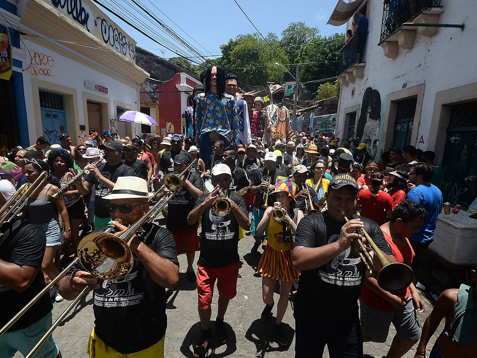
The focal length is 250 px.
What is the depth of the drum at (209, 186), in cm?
427.0
